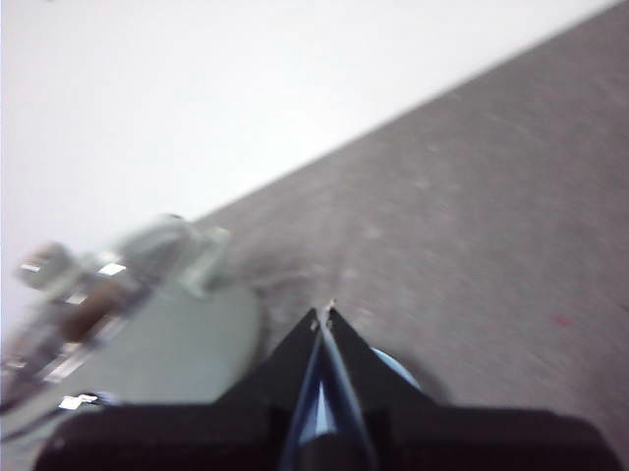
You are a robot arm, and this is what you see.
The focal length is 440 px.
### The spot at pixel (519, 169) or the steamer at (147, 325): which one is farther away from the camera?
A. the spot at pixel (519, 169)
B. the steamer at (147, 325)
A.

### Quick check: how far is the steamer at (147, 325) from the spot at pixel (519, 169)?
A. 36 cm
B. 73 cm
A.

### Tell me the distance between the camera and the spot at pixel (13, 233).
A. 98 cm
B. 210 cm
C. 448 cm
A.

### which of the spot at pixel (153, 314) and the spot at pixel (38, 316) does the camera see from farther away
A. the spot at pixel (38, 316)
B. the spot at pixel (153, 314)
A.

